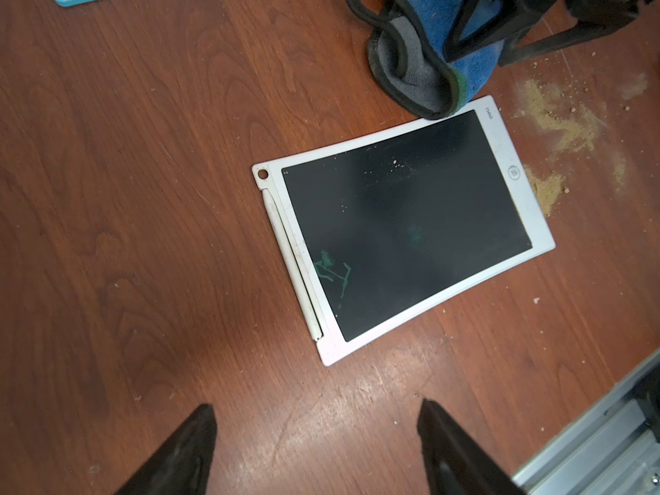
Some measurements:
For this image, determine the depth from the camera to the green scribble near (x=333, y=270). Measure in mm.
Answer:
225
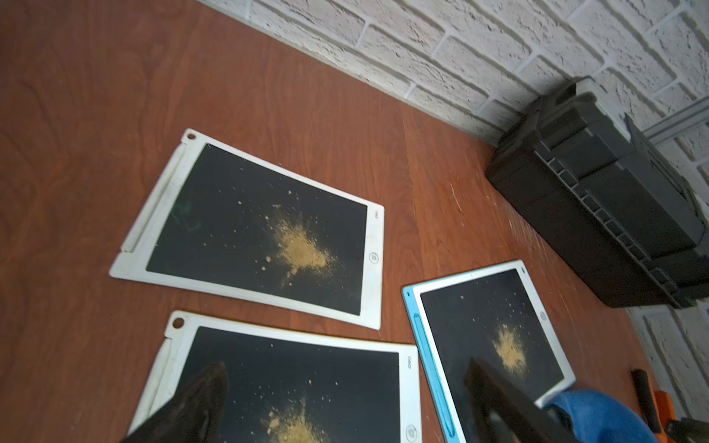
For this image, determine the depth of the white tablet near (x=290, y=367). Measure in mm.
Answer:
228
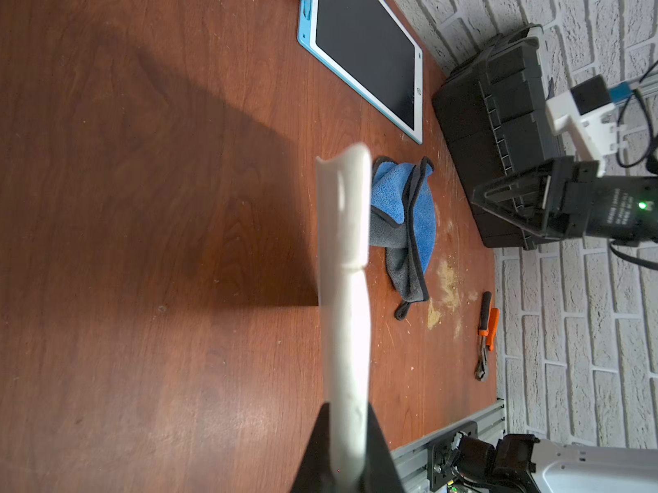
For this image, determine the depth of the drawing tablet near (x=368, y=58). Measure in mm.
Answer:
417
